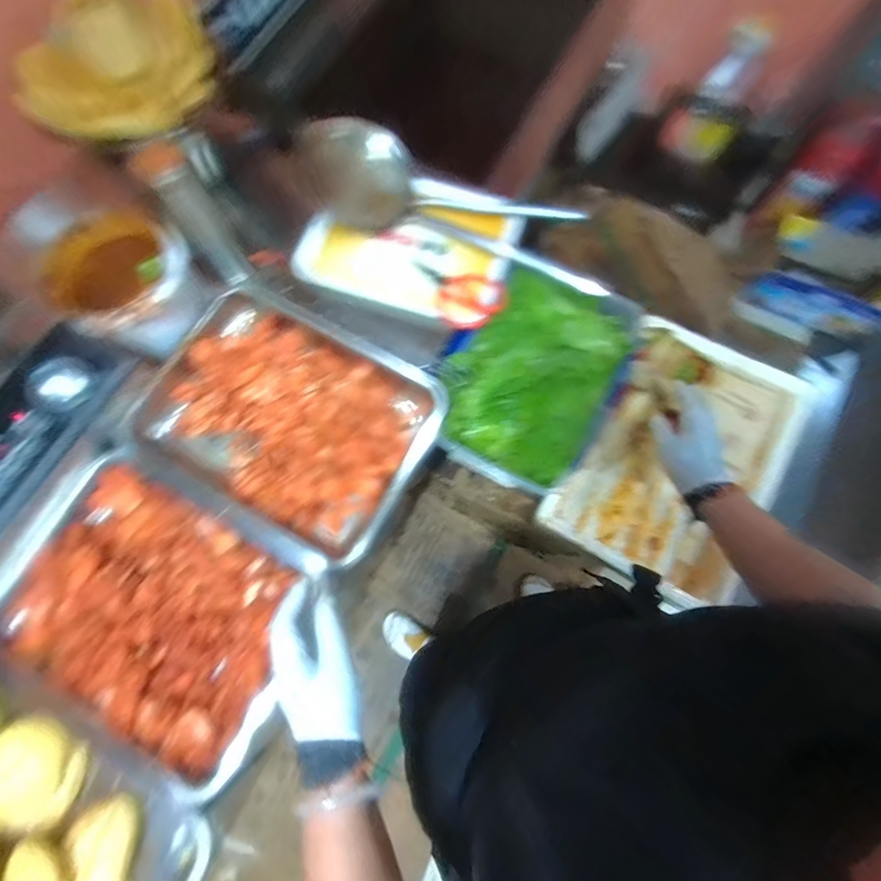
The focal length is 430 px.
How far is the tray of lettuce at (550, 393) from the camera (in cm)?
73.3
